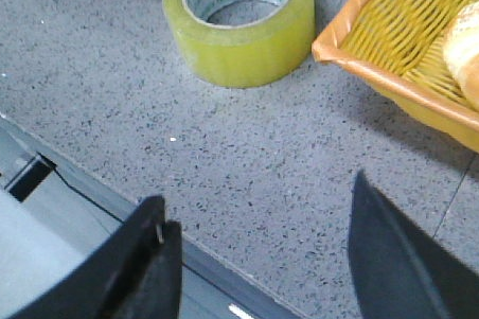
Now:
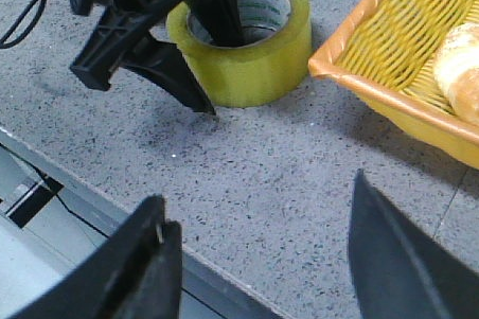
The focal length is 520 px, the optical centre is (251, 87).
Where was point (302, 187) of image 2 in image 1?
[305, 172]
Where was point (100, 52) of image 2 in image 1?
moved
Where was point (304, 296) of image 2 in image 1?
[307, 286]
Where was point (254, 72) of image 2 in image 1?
[255, 53]
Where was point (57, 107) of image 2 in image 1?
[51, 87]
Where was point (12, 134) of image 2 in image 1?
[5, 115]
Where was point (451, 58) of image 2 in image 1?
[463, 40]
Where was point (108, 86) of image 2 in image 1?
moved
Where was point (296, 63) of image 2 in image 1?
[298, 41]
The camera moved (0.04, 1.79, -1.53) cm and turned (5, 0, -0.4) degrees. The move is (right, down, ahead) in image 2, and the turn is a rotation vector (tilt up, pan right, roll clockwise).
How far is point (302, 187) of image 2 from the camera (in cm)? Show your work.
Match in image 1: (305, 172)
Lens distortion: small
Without the rotation = (305, 172) rotated by (-5, 0, 0.4) degrees = (305, 220)
Disparity in y = 220 - 187 = 33 px
Pixels from centre = 220 - 87 = 133 px
Depth = (focal length * move down - pixels from centre * move ahead) / disparity = (520 * 1.79 - 133 * (-1.53)) / 33 = (930.8 - (-203.49)) / 33 = 1134.29 / 33 = 34.4 cm
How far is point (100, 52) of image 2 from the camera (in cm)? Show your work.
Match in image 1: it moved, so can't triangulate
Depth by eye ≈ 30.8 cm
